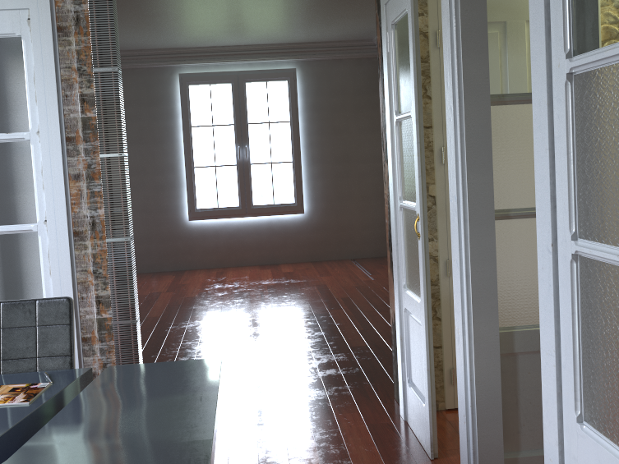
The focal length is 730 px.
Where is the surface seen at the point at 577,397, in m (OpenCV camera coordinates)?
(0.66, 0.41, 1.81)

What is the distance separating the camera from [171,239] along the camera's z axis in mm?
10001

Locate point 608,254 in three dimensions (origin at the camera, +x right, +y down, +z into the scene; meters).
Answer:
(0.65, 0.05, 1.58)

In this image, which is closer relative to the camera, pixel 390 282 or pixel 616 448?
pixel 616 448

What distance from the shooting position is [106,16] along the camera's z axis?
3.32 meters

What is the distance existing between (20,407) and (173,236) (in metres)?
7.69

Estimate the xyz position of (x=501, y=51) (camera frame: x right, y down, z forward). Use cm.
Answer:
(72, -67, 270)

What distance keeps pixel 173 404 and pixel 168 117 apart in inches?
313

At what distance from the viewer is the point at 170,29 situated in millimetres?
8322

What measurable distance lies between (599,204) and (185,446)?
1.22 metres

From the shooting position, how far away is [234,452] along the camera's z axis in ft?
11.8

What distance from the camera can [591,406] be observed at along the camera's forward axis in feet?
5.75

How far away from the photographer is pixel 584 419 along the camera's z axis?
179cm

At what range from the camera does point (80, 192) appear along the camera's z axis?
342 cm

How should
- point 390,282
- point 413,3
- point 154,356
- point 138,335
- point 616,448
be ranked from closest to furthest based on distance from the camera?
1. point 616,448
2. point 413,3
3. point 138,335
4. point 390,282
5. point 154,356

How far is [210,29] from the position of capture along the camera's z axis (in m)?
8.46

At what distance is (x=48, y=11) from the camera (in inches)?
131

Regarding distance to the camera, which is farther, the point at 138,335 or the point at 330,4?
the point at 330,4

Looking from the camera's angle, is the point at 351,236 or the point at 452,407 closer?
the point at 452,407

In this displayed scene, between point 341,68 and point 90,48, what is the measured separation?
6929 millimetres

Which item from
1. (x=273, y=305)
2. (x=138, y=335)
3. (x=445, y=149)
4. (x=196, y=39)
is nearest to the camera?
(x=138, y=335)

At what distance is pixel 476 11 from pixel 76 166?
194cm

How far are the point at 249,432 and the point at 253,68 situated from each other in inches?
271
